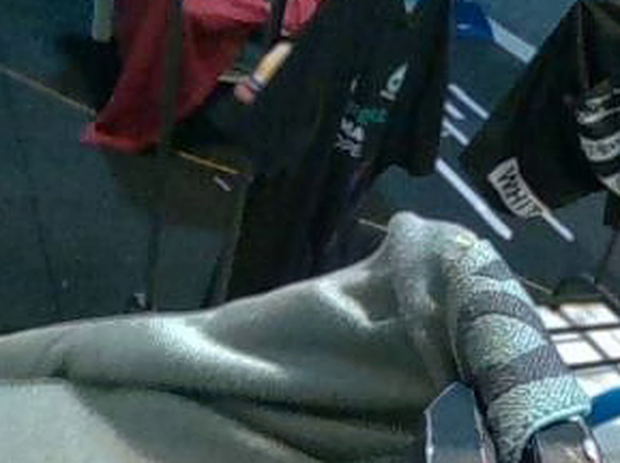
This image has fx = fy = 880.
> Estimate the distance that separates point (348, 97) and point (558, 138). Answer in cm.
roughly 25.9 cm
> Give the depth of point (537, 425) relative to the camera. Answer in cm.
It's 8.3 cm away.
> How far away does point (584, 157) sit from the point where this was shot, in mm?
1021 mm.
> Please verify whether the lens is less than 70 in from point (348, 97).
Yep
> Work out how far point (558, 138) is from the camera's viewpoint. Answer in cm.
Looks like 103.2 cm.
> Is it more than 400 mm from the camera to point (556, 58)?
Yep
